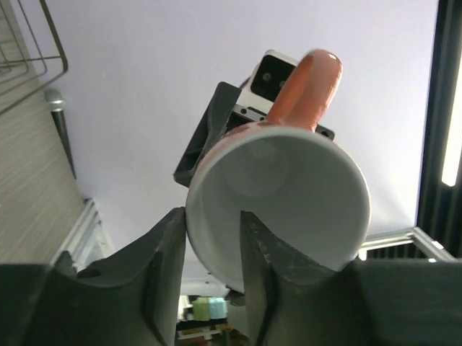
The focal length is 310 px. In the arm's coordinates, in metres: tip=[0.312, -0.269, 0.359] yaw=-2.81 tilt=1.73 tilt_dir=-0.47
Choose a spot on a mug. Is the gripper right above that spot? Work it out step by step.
Mug: pixel (274, 172)
Going straight down, the gripper lands at: (209, 212)
Offset right in the picture ≈ -0.006 m (measured parallel to the ground, though from here the point appears right of the landing spot)
Offset up in the picture ≈ 0.040 m
Picture right, in the arm's axes = (cos(yaw), sin(yaw)) = (cos(-2.81), sin(-2.81)) = (-0.946, -0.326)
Picture up, in the arm's axes = (-sin(yaw), cos(yaw)) = (0.326, -0.946)
Move = offset right * picture right + offset up * picture up = -0.006 * (-0.946, -0.326) + 0.040 * (0.326, -0.946) = (0.019, -0.036) m
Goal = tip + move = (0.312, -0.269) + (0.019, -0.036) = (0.331, -0.305) m
Length of the move = sqrt(0.019^2 + (-0.036)^2) = 0.041 m
Lined up (within 0.02 m)? 0.041 >= 0.02, so no
